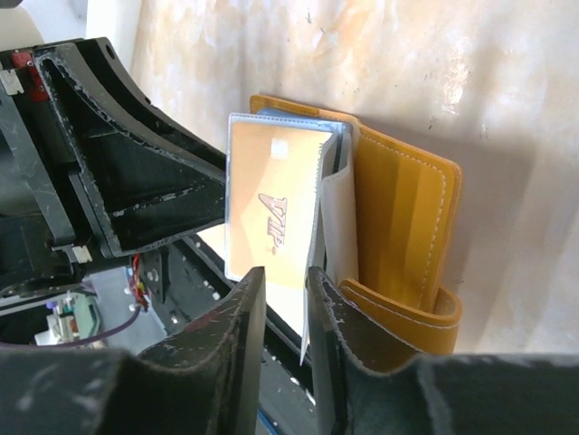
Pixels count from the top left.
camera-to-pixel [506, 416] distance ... 3.0 cm.
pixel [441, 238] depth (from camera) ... 13.7 cm.
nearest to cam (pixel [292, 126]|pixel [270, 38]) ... Pixel [292, 126].
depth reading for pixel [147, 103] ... 21.3 cm.
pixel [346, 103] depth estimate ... 17.9 cm.
